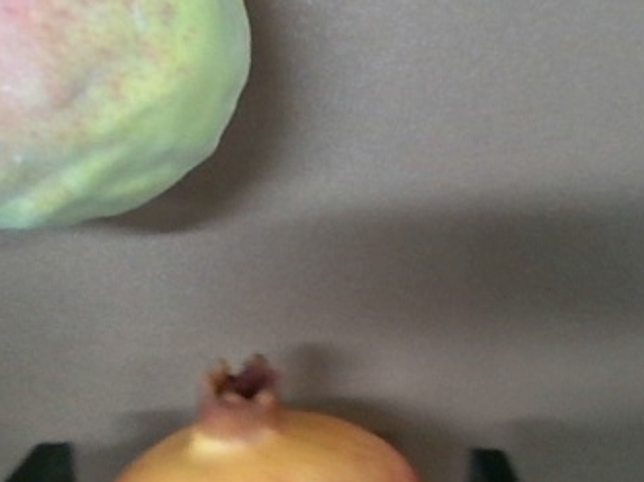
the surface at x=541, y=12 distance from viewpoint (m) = 0.162
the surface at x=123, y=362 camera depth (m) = 0.182
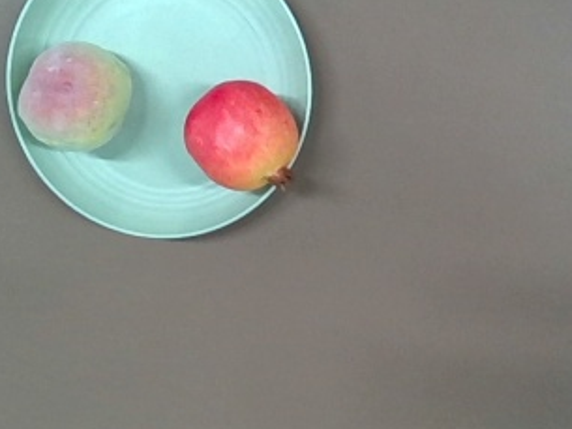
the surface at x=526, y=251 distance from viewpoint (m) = 0.566
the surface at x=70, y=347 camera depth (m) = 0.611
